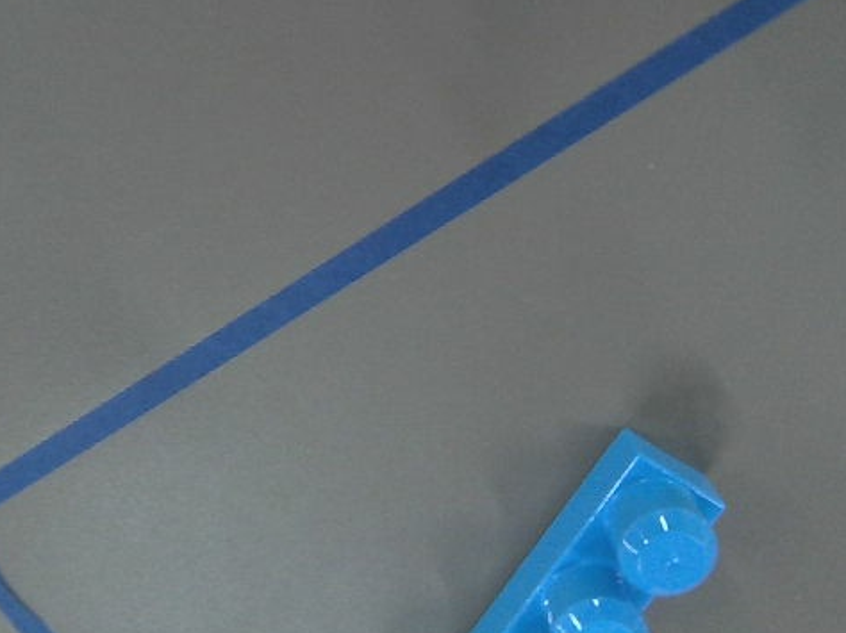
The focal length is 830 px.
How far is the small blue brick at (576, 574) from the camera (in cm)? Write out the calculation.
Actual size ≈ 3.9 cm
Edges: (537, 545), (645, 625)
Size in the image = √((645 − 537)² + (625 − 545)²) = 134 px
Distance from the camera = focal length × actual size / size in the image = 830 × 3.9 / 134 = 24.2 cm
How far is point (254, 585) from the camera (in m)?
0.280
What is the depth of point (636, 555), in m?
0.232
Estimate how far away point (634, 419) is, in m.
0.262
